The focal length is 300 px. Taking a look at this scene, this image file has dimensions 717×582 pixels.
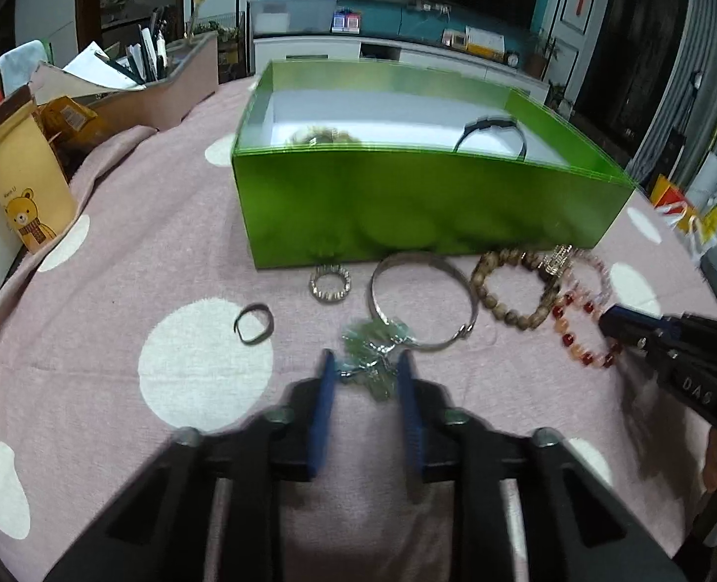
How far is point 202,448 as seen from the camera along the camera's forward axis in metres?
0.066

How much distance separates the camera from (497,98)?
0.911 ft

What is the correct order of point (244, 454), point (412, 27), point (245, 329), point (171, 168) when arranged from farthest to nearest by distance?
1. point (412, 27)
2. point (171, 168)
3. point (245, 329)
4. point (244, 454)

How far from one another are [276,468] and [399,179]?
120 mm

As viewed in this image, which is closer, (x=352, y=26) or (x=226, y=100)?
(x=226, y=100)

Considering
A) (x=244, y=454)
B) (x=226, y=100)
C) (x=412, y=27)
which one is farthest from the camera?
(x=412, y=27)

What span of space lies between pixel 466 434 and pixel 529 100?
1.115ft

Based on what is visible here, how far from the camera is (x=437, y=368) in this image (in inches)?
5.42

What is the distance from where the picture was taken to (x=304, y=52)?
4.162ft

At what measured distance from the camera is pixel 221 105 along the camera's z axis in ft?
1.027

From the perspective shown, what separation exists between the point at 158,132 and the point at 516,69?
2.196 metres

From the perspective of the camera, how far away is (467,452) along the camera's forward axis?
65 mm

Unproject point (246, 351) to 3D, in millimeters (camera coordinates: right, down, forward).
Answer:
(-52, 28, 134)

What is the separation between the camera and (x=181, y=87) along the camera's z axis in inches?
10.22

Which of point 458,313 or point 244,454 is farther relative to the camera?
point 458,313

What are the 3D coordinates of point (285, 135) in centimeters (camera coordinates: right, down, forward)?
(-7.0, -14.8, 25.7)

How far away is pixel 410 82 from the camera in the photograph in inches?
10.11

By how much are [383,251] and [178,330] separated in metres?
0.118

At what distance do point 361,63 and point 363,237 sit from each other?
0.685ft

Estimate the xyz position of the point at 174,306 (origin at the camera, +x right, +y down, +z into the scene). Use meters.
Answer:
(-0.099, 0.009, 0.142)

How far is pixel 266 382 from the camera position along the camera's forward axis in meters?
0.126

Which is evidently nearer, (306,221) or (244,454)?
(244,454)

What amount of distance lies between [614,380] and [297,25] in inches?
73.87
